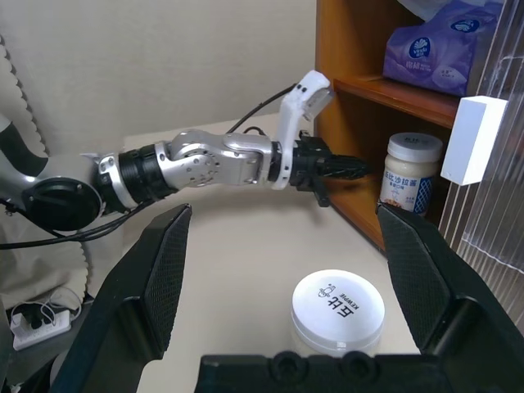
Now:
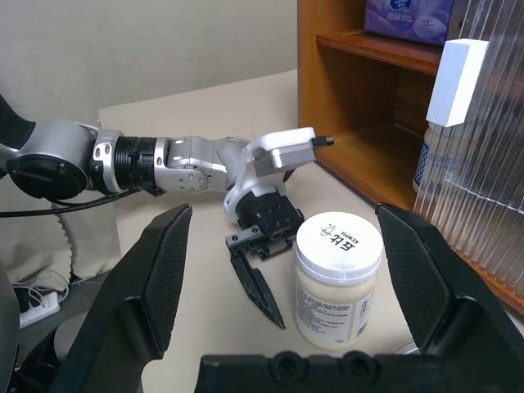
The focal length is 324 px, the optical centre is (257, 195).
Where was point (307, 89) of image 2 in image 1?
[323, 131]
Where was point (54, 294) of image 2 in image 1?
[66, 312]
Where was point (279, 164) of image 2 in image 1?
moved
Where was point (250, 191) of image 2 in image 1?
moved
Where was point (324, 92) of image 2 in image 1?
[341, 135]
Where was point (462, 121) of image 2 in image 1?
[479, 180]
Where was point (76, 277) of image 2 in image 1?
[89, 297]
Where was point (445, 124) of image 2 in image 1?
[461, 182]
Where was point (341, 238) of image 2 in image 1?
[340, 302]
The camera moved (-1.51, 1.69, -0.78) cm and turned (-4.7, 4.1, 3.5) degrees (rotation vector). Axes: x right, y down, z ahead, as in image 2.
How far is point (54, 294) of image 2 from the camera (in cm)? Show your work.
Same point in image 1: (66, 312)
Lens distortion: small
With the camera's turn undone = (66, 312) rotated by (4.7, -4.1, -3.5) degrees = (46, 299)
Shift in x = 46 - 54 = -8 px, too small to triangulate
Depth by eye ~ 99.3 cm
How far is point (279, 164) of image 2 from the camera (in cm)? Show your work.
Same point in image 1: it moved, so can't triangulate
Depth by eye ~ 24.1 cm
